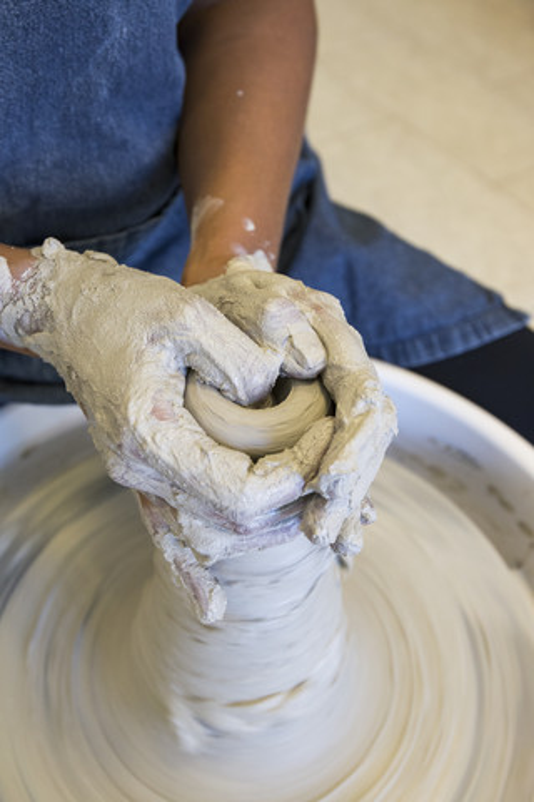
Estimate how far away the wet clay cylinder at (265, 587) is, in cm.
92.0
